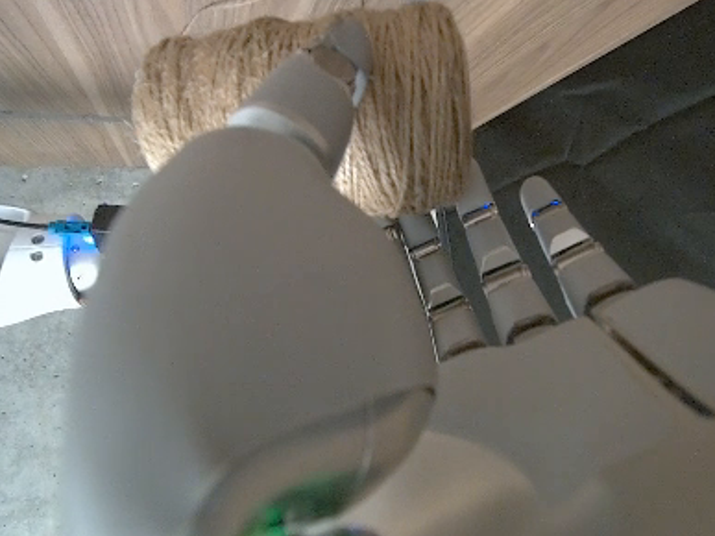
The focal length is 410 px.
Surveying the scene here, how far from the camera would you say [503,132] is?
63.3 cm

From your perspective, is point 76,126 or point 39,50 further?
point 76,126

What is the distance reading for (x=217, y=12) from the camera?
13.23 inches

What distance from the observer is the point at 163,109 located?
13.8 cm

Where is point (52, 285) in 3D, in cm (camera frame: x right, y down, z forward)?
(-23.4, 1.2, 35.9)

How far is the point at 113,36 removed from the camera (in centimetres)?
36.2

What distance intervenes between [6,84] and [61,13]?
0.15 metres

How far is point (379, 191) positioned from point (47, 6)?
1.103ft

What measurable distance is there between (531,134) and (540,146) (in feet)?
0.09

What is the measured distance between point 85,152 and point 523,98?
0.64 meters

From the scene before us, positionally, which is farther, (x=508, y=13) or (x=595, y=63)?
(x=595, y=63)

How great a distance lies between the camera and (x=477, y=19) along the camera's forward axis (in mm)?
356

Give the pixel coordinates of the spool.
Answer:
(383, 95)

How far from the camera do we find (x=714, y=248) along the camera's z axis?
34.9 cm

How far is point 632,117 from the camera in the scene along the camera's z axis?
0.41 m

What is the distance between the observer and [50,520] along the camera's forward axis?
70.6 centimetres

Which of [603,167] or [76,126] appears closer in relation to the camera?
[603,167]

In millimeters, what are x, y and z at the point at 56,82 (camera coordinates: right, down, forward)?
(-288, -167, 439)
